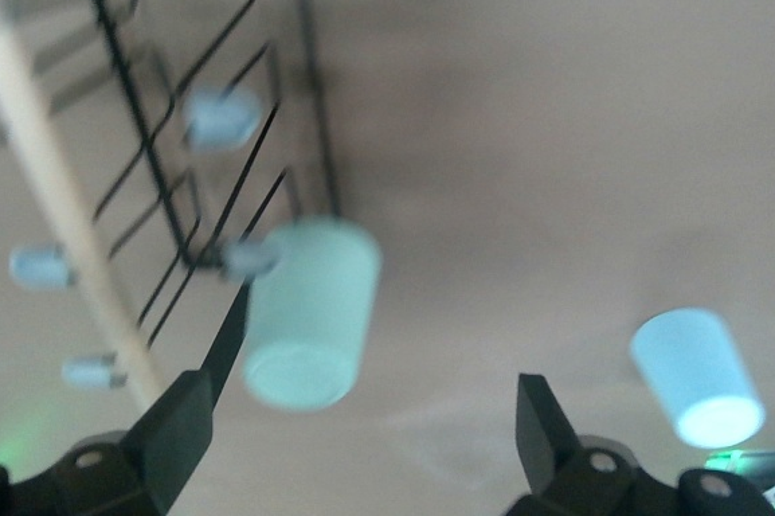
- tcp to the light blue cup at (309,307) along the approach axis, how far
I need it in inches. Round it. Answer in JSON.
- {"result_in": 4}
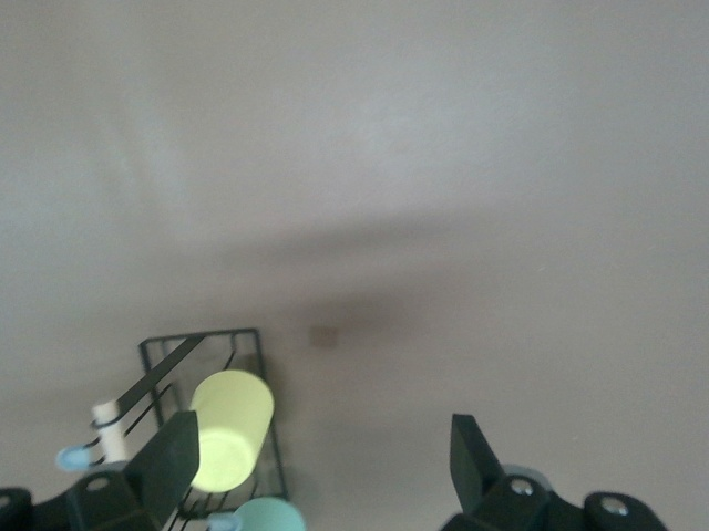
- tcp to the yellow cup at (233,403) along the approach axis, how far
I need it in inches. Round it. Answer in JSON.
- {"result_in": 7}
